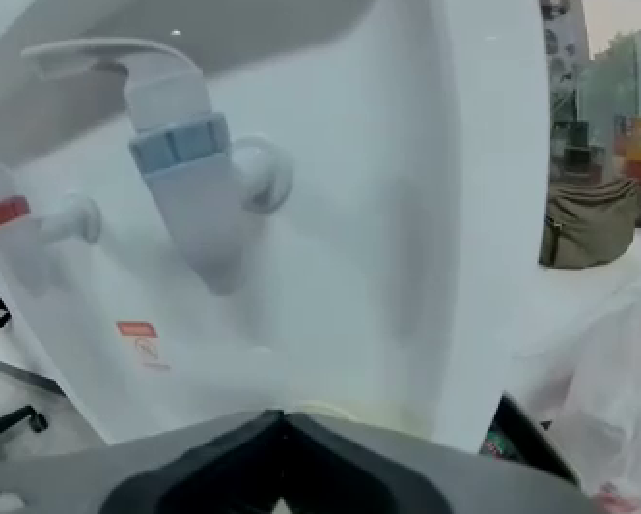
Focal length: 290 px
(1) What's the range from the camera to the blue tap at (x=180, y=149) in centimetres?
Solution: 5.7
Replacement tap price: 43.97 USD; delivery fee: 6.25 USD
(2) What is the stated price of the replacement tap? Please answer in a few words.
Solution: 43.97 USD
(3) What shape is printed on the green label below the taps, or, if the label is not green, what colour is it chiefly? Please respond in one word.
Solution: Red
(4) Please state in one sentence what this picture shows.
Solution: The picture shows a close view of a white water dispenser with two taps, seen above the dark jaws of a gripper.
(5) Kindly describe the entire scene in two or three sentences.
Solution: A white dispenser panel fills most of the view, bearing one tap with a blue band, another with a red part at the left edge, and a small red and white label. To the right are an olive-coloured bag on a white surface and some translucent plastic. The dark tips of a gripper appear at the bottom, and part of a wheeled base is visible at the lower left.
